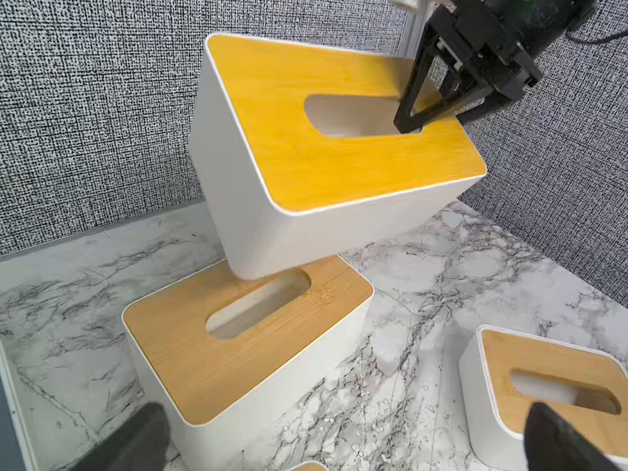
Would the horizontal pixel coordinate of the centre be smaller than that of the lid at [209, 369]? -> No
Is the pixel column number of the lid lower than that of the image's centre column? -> Yes
